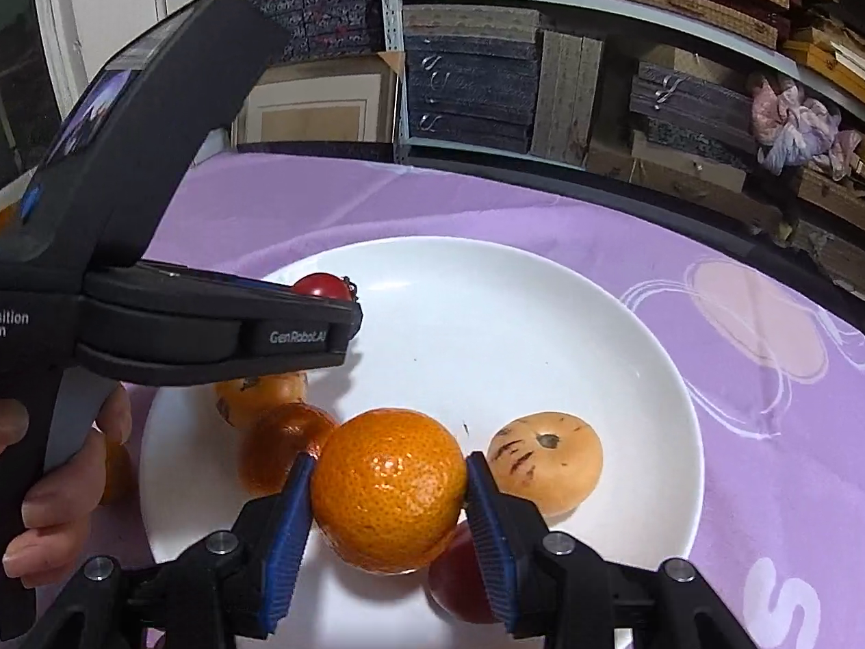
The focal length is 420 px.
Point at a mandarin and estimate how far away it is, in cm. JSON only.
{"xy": [389, 478], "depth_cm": 10.1}
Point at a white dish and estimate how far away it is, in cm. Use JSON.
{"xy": [476, 337], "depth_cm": 23.7}
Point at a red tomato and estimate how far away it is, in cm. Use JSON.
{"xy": [317, 281], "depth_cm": 20.4}
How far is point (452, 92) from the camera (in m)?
1.050
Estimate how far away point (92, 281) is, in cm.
6.7
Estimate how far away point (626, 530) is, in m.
0.142
